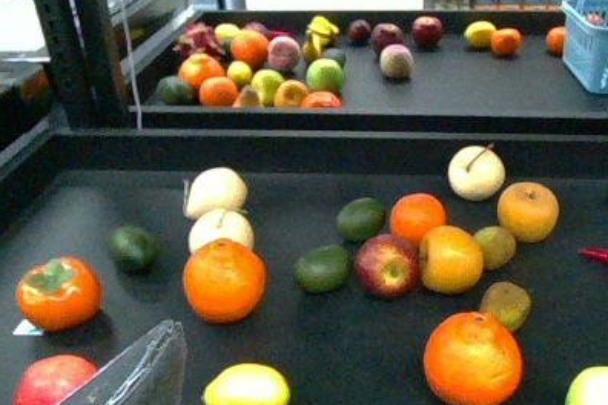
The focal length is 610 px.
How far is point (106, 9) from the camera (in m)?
1.005
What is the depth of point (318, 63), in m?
1.371
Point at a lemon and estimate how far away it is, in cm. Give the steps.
Location: (247, 393)
Endpoints: (203, 394), (289, 394)
Apparent size = 289 - 203 = 86 px
Real size ≈ 8.3 cm
Depth = focal length · real size / apparent size = 610 · 8.3 / 86 = 58.9 cm
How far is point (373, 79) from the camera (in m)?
1.433
